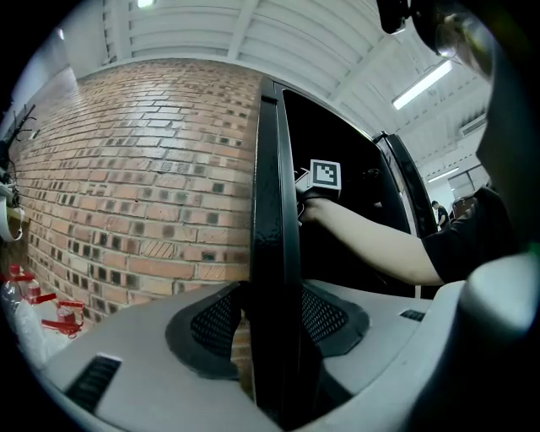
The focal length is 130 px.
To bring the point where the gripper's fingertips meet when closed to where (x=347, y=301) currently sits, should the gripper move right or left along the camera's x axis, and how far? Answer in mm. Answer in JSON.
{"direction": "right", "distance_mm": 38}

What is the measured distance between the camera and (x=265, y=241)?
0.095m

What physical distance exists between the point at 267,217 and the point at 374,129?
2.937m

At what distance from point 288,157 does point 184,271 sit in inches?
16.64

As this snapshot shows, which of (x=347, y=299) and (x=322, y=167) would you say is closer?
(x=347, y=299)

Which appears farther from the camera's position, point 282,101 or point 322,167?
point 322,167

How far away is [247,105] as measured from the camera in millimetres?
626

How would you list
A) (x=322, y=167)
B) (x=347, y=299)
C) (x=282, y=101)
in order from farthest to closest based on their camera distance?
(x=322, y=167) → (x=282, y=101) → (x=347, y=299)

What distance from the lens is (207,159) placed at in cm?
45.1

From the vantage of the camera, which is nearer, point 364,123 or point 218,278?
point 218,278

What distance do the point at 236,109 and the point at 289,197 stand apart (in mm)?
777

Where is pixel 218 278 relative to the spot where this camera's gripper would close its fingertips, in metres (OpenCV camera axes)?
(-0.170, 0.149, 0.254)

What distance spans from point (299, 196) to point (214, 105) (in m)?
0.721

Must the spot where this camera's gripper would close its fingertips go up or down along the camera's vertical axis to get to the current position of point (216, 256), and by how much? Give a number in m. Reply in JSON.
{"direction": "down", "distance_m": 0.080}

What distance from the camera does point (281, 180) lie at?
106 mm

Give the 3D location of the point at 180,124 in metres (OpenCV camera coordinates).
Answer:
(-0.414, -0.415, 0.441)

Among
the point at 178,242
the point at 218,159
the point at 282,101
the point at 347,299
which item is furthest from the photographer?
the point at 218,159

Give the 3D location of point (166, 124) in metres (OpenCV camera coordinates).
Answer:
(-0.477, -0.416, 0.417)

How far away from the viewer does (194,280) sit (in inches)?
13.17

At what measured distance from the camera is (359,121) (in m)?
1.582

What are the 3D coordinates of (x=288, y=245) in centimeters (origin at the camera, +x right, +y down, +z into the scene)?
(1.4, 2.4, 9.7)

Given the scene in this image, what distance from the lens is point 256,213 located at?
0.321 feet

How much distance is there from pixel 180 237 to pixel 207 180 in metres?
0.218

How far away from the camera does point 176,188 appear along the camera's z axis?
38.3 centimetres

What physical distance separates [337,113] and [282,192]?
0.267 metres

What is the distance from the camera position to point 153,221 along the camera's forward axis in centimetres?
32.9

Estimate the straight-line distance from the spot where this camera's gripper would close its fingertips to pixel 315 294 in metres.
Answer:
0.040
